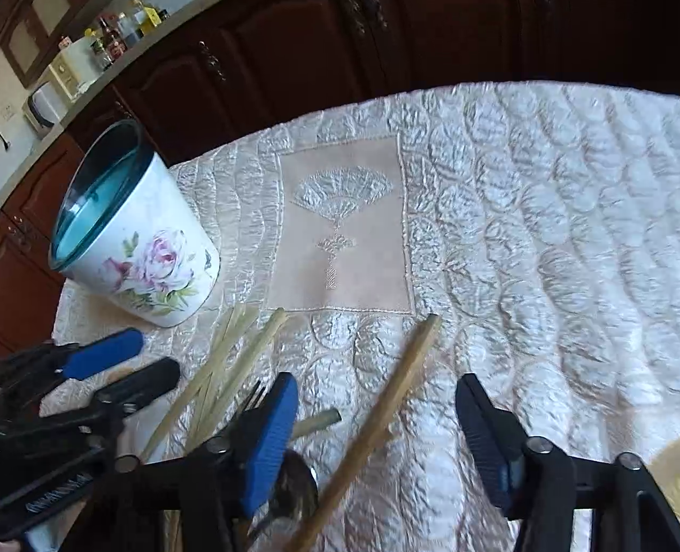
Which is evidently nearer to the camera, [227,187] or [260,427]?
[260,427]

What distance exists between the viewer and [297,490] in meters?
0.132

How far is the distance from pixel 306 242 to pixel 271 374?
0.097 meters

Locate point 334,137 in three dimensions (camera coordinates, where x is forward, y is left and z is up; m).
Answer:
(0.239, 0.006, 0.107)

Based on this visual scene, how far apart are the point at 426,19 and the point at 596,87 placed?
590mm

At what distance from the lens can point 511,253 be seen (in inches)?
6.86

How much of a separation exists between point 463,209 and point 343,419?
14.6cm

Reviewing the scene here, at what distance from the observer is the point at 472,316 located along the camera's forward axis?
0.165 m

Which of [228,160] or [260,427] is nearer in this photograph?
[260,427]

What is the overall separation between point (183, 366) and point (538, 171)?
287mm

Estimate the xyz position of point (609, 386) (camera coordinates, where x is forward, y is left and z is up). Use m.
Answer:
(0.112, -0.128, -0.052)

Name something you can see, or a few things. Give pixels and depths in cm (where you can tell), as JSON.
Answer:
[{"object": "quilted pale cloth", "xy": [581, 239], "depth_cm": 16.0}, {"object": "spoon", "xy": [295, 490], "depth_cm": 13.2}, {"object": "plain embroidered panel", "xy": [346, 228], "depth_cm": 22.9}, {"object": "white cup", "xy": [153, 260], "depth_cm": 20.3}, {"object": "thicker wooden stick", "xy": [399, 388], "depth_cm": 15.5}, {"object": "fork", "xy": [255, 399]}]

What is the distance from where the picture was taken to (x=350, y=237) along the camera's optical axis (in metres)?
0.223

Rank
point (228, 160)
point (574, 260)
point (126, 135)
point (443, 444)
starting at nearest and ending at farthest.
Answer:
point (443, 444)
point (574, 260)
point (126, 135)
point (228, 160)

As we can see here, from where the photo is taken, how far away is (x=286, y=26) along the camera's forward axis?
24.77 inches

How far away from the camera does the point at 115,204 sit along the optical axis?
16.7 centimetres

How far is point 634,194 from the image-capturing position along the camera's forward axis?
0.492 ft

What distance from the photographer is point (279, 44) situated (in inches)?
26.45
